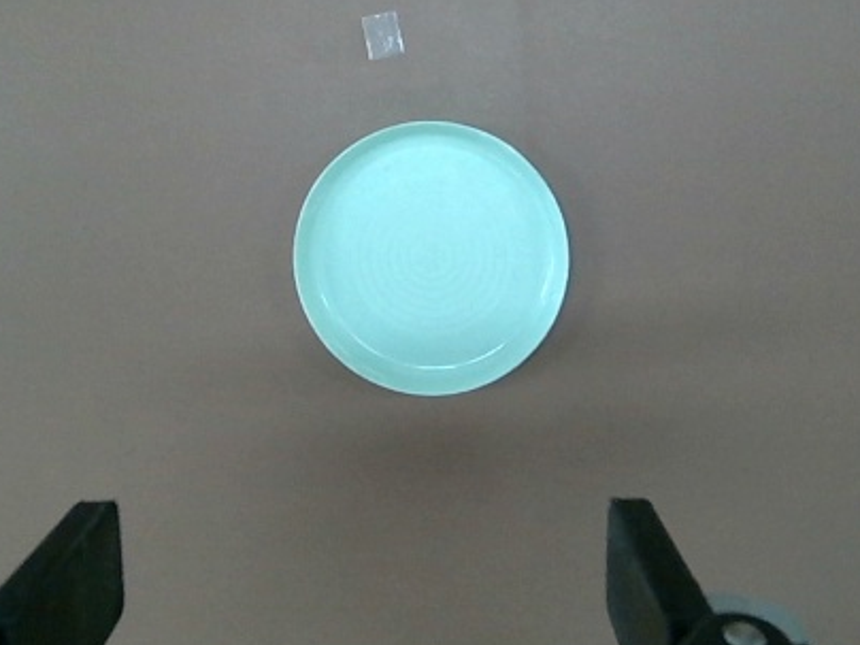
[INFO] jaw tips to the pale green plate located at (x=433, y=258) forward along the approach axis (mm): 398
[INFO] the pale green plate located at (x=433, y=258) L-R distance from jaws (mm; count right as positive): 20
